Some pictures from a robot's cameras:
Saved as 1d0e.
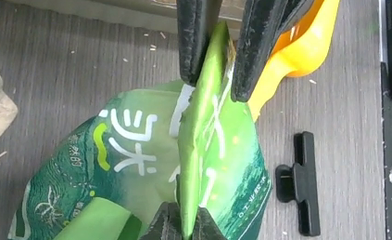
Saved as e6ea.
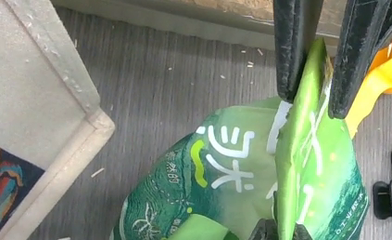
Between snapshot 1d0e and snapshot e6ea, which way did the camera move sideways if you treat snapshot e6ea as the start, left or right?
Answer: right
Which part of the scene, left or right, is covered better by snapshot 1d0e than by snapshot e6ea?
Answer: right
